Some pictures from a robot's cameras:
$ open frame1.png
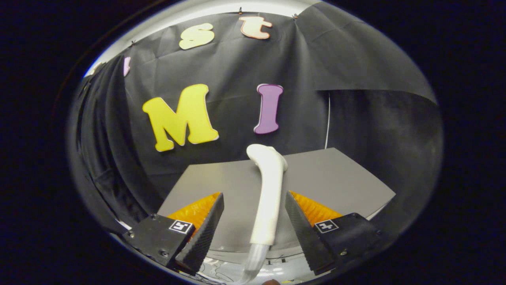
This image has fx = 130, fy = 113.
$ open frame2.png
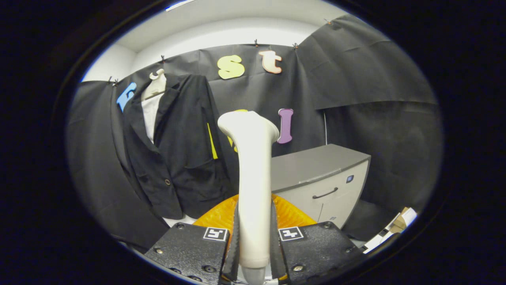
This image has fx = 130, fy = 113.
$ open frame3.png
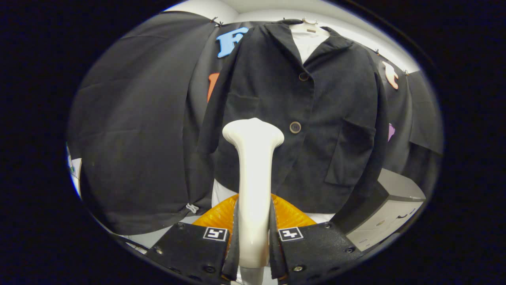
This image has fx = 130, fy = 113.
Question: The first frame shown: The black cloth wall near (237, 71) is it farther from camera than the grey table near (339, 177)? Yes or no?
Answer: Yes.

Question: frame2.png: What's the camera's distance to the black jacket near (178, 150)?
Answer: The camera is 35.4 cm from the black jacket near (178, 150).

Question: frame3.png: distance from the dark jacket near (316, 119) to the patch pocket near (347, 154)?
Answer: Around 10.1 cm, point to point.

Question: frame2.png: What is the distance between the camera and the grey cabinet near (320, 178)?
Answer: Looks like 37.0 cm.

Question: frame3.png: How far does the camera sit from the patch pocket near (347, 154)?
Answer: The camera is 19.8 cm from the patch pocket near (347, 154).

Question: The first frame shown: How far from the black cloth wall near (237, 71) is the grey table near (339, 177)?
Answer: I'd say 61.3 cm.

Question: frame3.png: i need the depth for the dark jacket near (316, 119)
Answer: Estimated at 21.4 cm.

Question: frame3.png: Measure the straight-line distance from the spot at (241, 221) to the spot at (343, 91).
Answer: Around 29.4 cm.

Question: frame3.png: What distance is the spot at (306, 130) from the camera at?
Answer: 22.2 cm from the camera.

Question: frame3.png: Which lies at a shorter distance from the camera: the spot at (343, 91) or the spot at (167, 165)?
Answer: The nearer one is the spot at (343, 91).

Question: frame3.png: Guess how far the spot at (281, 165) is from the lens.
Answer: 23.5 cm from the camera.

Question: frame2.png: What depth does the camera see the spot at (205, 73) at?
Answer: The camera is 72.7 cm from the spot at (205, 73).

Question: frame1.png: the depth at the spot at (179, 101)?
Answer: 48.5 cm, roughly.

